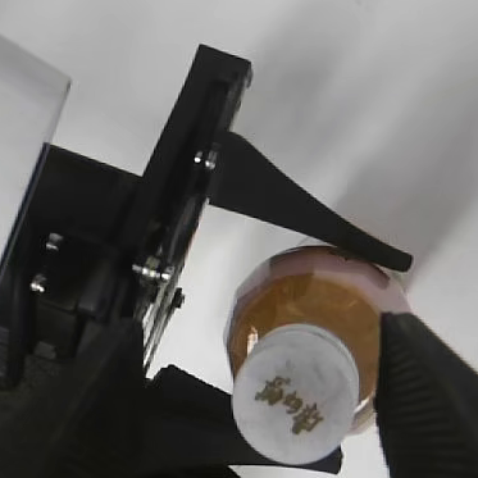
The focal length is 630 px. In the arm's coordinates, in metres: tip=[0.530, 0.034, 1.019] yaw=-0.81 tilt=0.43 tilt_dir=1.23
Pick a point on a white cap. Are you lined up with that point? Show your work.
White cap: pixel (295, 399)
Going straight down, the gripper lands at: (287, 329)
Gap right in the picture ≈ 0.002 m
Gap up in the picture ≈ -0.015 m
Picture right, in the arm's axes = (cos(yaw), sin(yaw)) = (cos(-0.81), sin(-0.81)) = (0.689, -0.724)
Picture up, in the arm's axes = (-sin(yaw), cos(yaw)) = (0.724, 0.689)
Move = gap right × picture right + gap up × picture up = 0.002 × (0.689, -0.724) + (-0.015) × (0.724, 0.689) = (-0.009, -0.012) m
Target = tip + move = (0.530, 0.034) + (-0.009, -0.012) = (0.521, 0.022) m
Distance to move = √((-0.009)² + (-0.012)²) = 0.015 m
Lined up (within 0.02 m)? 0.015 < 0.02, so yes
